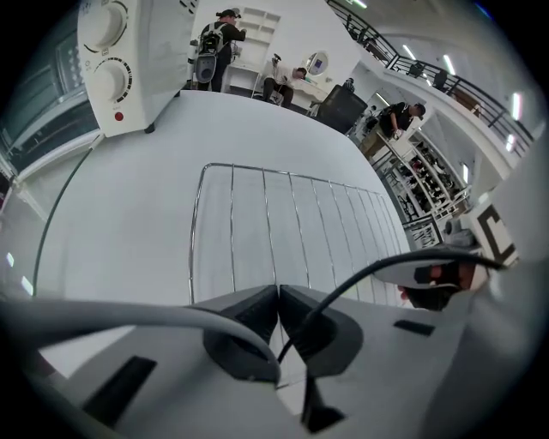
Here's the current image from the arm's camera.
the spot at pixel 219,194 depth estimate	5.2 inches
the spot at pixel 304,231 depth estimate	6.0 inches
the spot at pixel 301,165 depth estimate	8.1 inches
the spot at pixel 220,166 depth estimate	5.8 inches
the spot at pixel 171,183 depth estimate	4.5 inches
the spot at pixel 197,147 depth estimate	5.8 inches
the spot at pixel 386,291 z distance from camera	6.1 inches
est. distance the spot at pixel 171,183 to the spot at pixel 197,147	2.7 inches
